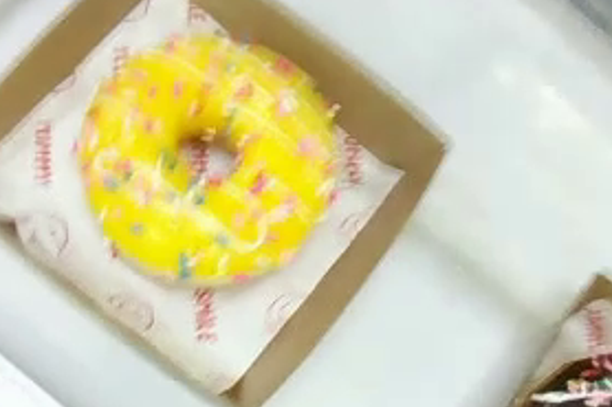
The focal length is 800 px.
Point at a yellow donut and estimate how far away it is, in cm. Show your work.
Position in the image: (203, 232)
Edges: (80, 160), (335, 160)
Span in pixels = 335 - 80 = 255 px
Actual span ≈ 8.8 cm
Distance = focal length × actual span / span in pixels = 800 × 8.8 / 255 = 27.6 cm
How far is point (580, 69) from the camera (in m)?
0.338
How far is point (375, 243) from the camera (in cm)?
28.2
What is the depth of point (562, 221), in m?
0.318
